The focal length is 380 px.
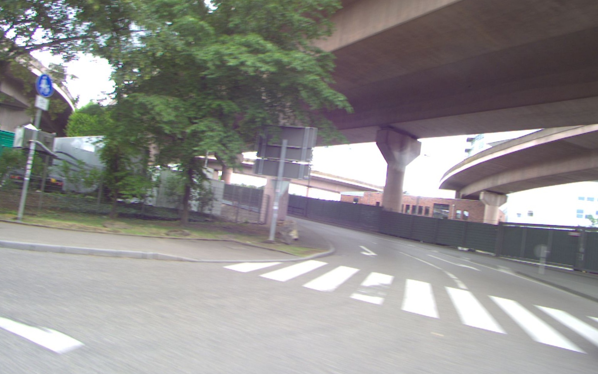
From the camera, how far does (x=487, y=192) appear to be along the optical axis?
204 ft

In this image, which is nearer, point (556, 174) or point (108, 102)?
point (108, 102)

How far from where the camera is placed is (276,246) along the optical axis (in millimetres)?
13754

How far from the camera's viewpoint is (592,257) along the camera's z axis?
853 inches

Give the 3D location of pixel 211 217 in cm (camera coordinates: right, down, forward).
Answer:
(-564, 191, 2434)

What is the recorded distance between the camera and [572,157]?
42.8 meters

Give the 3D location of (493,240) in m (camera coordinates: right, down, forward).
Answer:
(14.20, 3.74, 28.10)

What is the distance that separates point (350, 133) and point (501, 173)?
27.8 m

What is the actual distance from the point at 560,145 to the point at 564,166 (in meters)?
3.37

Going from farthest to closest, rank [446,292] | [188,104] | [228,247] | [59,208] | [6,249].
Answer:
[59,208] → [188,104] → [228,247] → [446,292] → [6,249]

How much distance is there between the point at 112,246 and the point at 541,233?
25820 millimetres

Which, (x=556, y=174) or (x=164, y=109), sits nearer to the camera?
(x=164, y=109)

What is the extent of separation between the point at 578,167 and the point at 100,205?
4610 cm

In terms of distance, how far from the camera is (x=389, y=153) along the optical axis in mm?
37370

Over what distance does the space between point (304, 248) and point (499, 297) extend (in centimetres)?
706

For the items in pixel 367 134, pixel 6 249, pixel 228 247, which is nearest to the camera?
pixel 6 249

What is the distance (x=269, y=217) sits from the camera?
1151 inches

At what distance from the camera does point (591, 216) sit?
77.1 m

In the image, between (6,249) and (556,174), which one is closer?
(6,249)

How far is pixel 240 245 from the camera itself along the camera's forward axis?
12.7 meters

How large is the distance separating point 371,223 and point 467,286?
2754 cm

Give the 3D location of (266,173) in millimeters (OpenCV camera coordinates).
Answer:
(-1286, -490, 15066)

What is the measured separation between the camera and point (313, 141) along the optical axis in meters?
14.7
